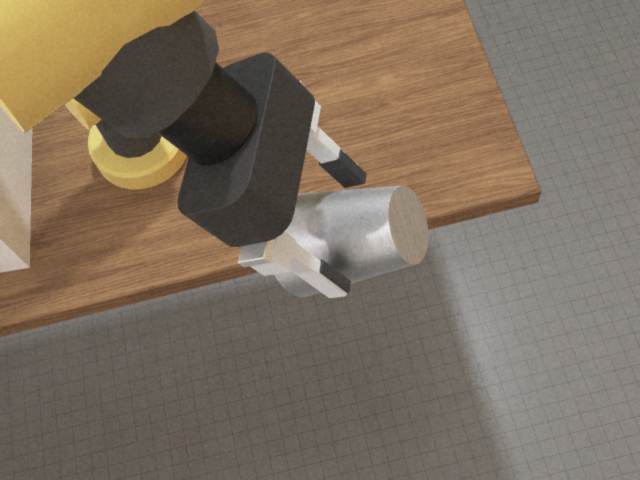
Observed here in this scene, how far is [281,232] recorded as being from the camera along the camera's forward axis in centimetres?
41.6

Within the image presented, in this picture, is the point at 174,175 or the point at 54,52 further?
the point at 174,175

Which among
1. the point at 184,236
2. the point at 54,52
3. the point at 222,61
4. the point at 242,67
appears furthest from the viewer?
the point at 222,61

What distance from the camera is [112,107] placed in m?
0.36

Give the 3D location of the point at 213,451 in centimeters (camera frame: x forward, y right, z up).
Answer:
(167.7, -22.0, -43.7)

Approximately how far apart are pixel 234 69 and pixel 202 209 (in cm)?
8.9

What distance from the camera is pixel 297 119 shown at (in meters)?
0.43

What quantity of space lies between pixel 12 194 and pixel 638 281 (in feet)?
4.37

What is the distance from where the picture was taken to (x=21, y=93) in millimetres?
315

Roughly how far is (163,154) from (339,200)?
1.616 ft

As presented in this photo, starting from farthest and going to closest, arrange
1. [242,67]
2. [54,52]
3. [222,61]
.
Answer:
[222,61]
[242,67]
[54,52]

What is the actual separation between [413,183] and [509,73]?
1.20m

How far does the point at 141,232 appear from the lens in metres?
0.93

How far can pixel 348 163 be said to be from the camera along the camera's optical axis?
1.642 ft

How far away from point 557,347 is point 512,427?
0.20 metres

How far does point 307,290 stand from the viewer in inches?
20.10

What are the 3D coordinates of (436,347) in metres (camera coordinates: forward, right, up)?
(1.727, 0.248, -0.229)

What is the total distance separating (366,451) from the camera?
1.65 m

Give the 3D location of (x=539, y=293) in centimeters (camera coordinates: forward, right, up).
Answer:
(175.7, 47.5, -11.6)

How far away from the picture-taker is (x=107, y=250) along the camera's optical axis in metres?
0.93

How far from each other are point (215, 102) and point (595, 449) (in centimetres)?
143.9

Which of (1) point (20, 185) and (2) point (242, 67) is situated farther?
(1) point (20, 185)
